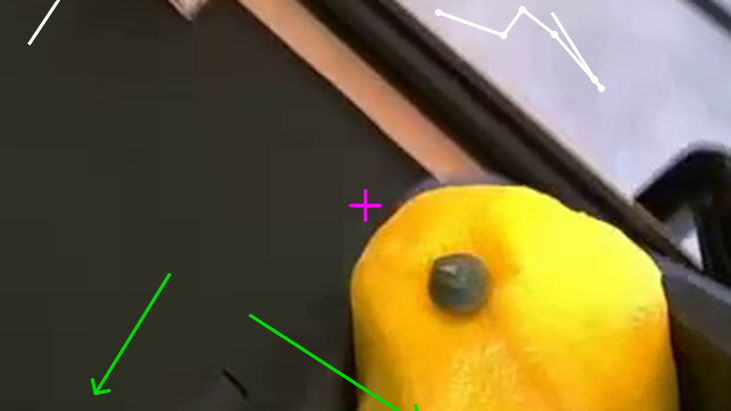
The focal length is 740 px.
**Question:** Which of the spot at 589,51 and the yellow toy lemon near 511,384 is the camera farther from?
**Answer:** The more distant is the spot at 589,51.

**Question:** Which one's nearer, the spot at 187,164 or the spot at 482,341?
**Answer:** The nearer one is the spot at 482,341.

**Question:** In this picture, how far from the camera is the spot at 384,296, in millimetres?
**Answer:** 91 millimeters.

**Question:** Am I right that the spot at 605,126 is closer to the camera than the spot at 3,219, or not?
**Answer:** nope

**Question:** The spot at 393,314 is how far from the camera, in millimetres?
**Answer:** Close to 89 millimeters.

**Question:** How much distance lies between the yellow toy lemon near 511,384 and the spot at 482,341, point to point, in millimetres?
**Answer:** I get 6 millimeters.

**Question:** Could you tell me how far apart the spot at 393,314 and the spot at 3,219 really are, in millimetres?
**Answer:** About 205 millimeters apart.

